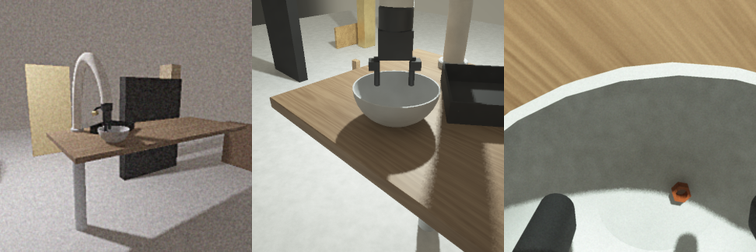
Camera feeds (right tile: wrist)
Between the nut at pixel (681, 196) and the point at (526, 122), the nearer to the camera turns out to be the point at (526, 122).
Between the point at (702, 86) and the point at (651, 23), the nearer to the camera turns out to be the point at (702, 86).
Between the point at (658, 241) and the point at (544, 163), the nearer to the camera turns out to be the point at (544, 163).
The scene depth at the bowl at pixel (646, 156) is 156 mm.
The vector from the point at (702, 86) to the nut at pixel (681, 196) has a length of 77 mm.
The range from the camera to the point at (656, 163) is 157 mm.
Looking through the camera, the point at (639, 167) is about 158 mm away.
